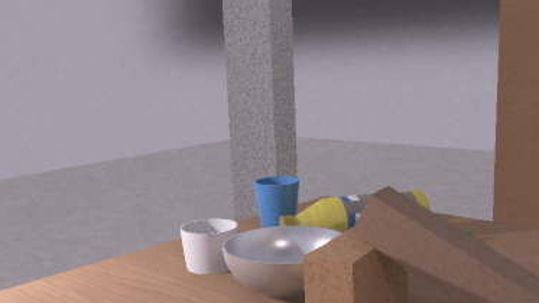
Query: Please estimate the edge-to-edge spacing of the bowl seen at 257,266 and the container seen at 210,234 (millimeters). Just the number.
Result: 18
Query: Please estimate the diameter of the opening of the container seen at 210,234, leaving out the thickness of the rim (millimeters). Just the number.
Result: 69
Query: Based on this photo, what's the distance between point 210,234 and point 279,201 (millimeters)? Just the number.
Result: 164
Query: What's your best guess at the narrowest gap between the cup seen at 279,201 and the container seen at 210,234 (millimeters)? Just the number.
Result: 94
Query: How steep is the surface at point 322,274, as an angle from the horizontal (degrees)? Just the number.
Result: 90
